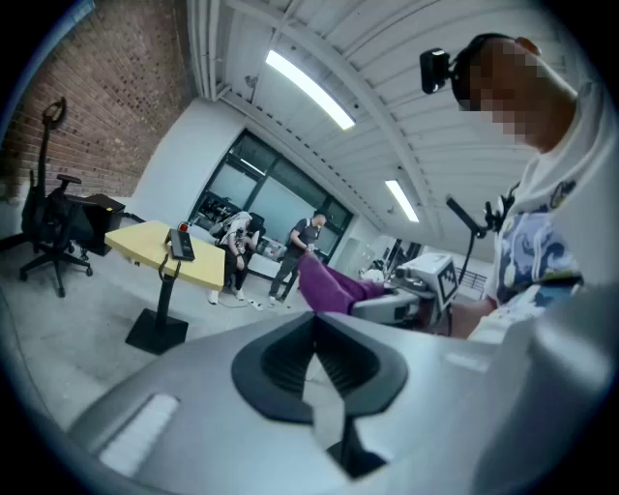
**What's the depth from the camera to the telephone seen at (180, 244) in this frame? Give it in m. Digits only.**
0.572

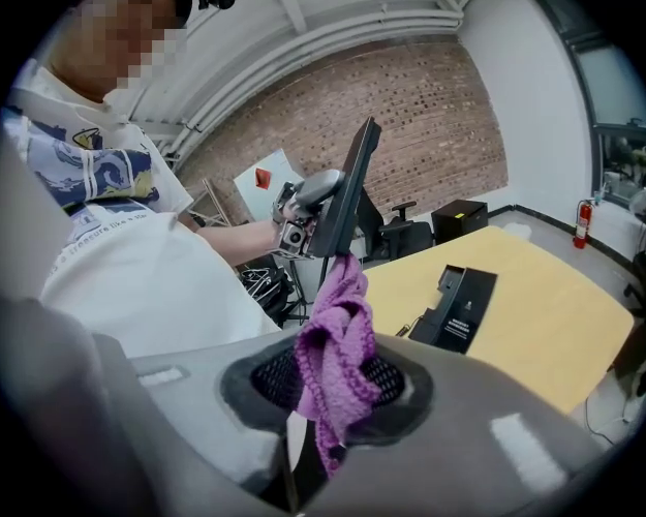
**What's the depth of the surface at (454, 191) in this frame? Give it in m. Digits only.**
1.392

